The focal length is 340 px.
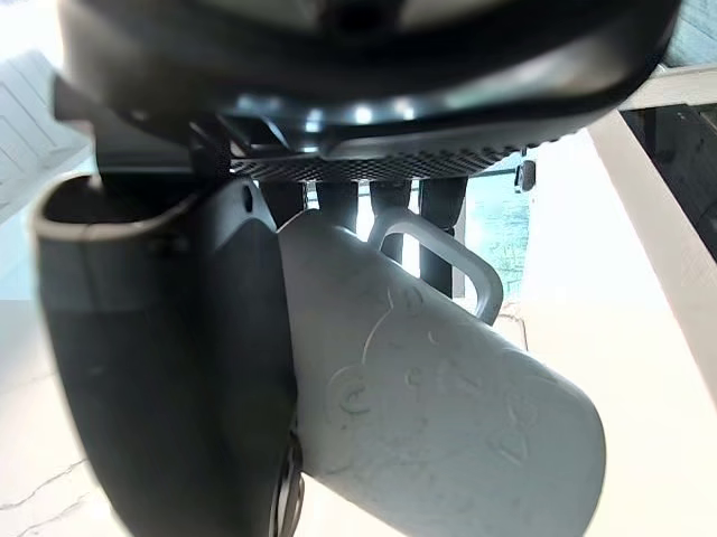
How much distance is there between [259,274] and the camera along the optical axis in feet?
0.191

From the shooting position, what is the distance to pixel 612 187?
0.302 meters

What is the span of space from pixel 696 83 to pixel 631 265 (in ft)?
1.280

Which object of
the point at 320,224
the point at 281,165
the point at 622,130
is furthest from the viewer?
the point at 622,130

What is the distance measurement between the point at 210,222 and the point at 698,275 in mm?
294

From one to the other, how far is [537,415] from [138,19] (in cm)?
9.4

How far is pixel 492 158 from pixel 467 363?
0.146ft

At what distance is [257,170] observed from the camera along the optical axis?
0.070m

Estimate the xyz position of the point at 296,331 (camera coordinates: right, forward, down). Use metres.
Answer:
(-0.015, 0.075, 0.012)

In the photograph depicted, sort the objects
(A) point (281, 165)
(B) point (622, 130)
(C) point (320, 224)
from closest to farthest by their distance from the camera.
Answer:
(A) point (281, 165) → (C) point (320, 224) → (B) point (622, 130)

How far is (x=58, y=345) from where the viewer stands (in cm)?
4.0

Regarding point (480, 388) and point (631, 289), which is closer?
point (480, 388)

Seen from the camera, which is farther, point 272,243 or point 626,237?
point 626,237

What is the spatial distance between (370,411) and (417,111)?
0.189 ft

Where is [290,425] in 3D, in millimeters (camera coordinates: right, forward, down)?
(-14, 67, 30)

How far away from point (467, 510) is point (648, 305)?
0.253m

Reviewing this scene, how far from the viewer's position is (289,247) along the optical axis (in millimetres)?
86

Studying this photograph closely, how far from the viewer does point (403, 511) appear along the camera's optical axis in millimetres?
71

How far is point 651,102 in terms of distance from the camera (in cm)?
43.0

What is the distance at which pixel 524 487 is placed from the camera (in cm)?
6.8

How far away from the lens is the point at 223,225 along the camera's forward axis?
0.049 meters

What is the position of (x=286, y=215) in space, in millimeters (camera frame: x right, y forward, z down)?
(-26, 115, -21)
